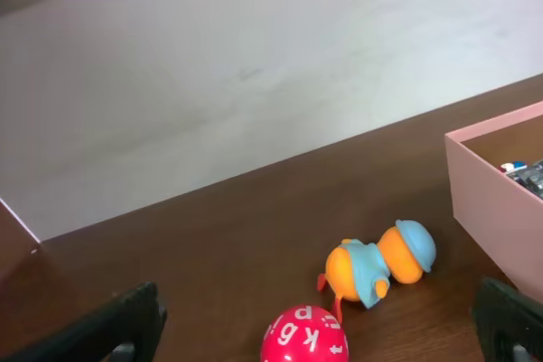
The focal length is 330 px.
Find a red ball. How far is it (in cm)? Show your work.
Pixel: (305, 338)
Edge pixels: (265, 333), (344, 333)
Span in the image = 344 - 265 = 79 px
Actual span ≈ 5.4 cm
Depth = focal length * actual span / span in the image = 330 * 5.4 / 79 = 22.6 cm
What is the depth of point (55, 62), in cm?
51.7
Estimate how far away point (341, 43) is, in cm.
54.9
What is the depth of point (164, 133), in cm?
58.3
